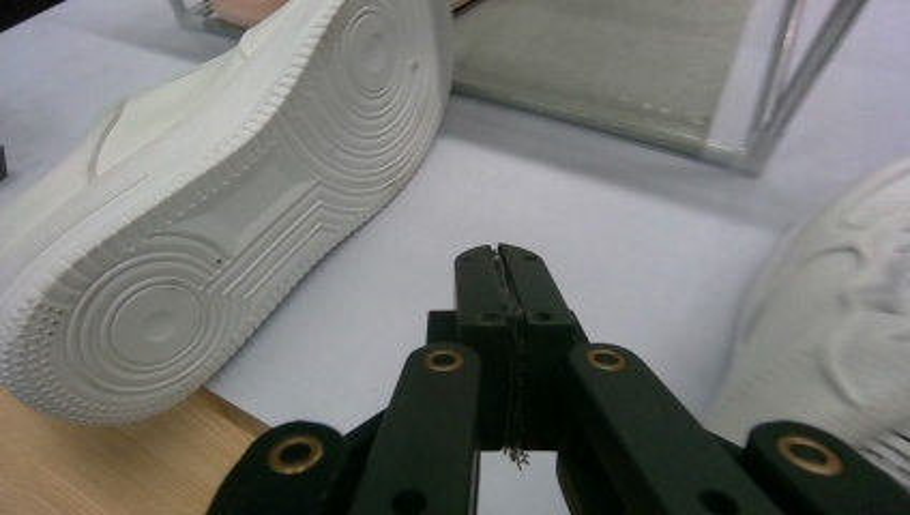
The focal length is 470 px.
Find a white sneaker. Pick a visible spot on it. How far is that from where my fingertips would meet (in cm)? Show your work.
Where the fingertips would meet: at (490, 293), depth ≈ 11.2 cm
White sneaker: at (232, 170), depth ≈ 18.1 cm
Ahead = object depth − fingertip depth = 18.1 − 11.2 = 6.9 cm
Right of the fingertips ≈ -9.5 cm
Down from the fingertips ≈ -4.3 cm
Distance = √(ahead² + right² + down²) = √(6.9² + (-9.5)² + (-4.3)²) = 12.5 cm
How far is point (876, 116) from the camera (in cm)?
28.4
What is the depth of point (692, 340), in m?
0.21
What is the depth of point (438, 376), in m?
0.07
